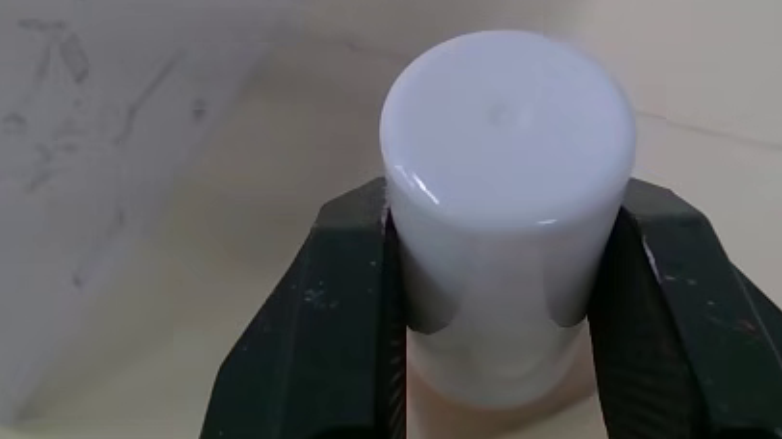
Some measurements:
need width of the beige bottle
Answer in inches. Answer in a sentence.
=> Measured across, the beige bottle comes to 0.9 inches.
